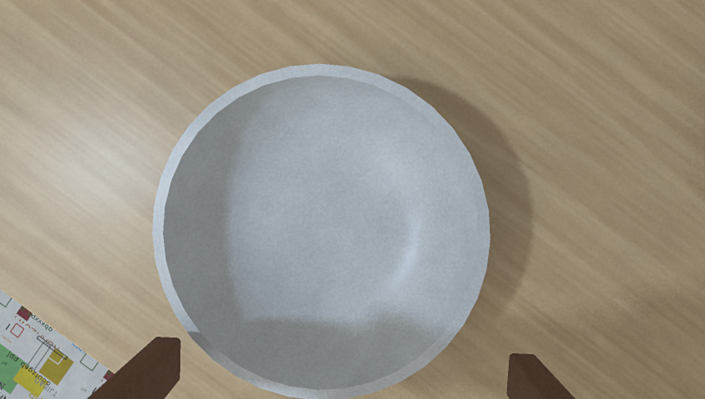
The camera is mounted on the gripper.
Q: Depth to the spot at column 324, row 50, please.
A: approximately 14.7 cm
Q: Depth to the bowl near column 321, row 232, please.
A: approximately 14.8 cm
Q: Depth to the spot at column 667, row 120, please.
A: approximately 14.4 cm
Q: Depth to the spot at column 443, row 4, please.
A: approximately 14.4 cm
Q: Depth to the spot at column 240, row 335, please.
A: approximately 13.9 cm
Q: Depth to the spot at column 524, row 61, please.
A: approximately 14.4 cm
